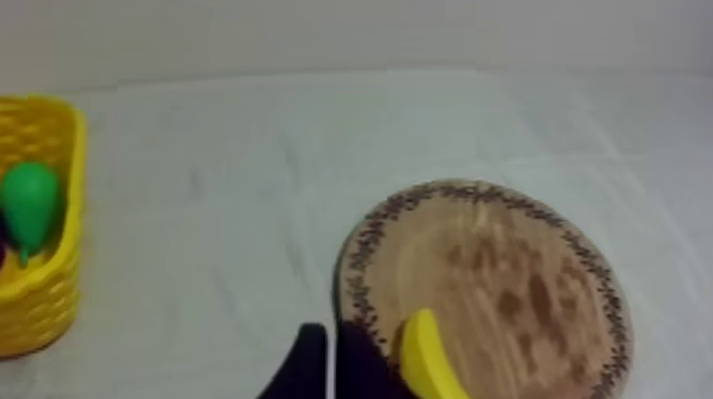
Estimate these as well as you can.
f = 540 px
1. What's the straight distance from point (x=20, y=269) over to point (x=355, y=122)?
a: 23 cm
b: 41 cm
b: 41 cm
2. Between the board @ (x=509, y=282) and point (x=355, y=107), what's closest to the camera?
a: the board @ (x=509, y=282)
b: point (x=355, y=107)
a: the board @ (x=509, y=282)
3. Is the distance from the camera to the green pear @ (x=31, y=205) greater than the distance to point (x=23, y=46)?
a: Yes
b: No
b: No
4. Guess how far the basket @ (x=10, y=315) is from the lens.
a: 34 cm
b: 69 cm
c: 286 cm
d: 141 cm
a: 34 cm
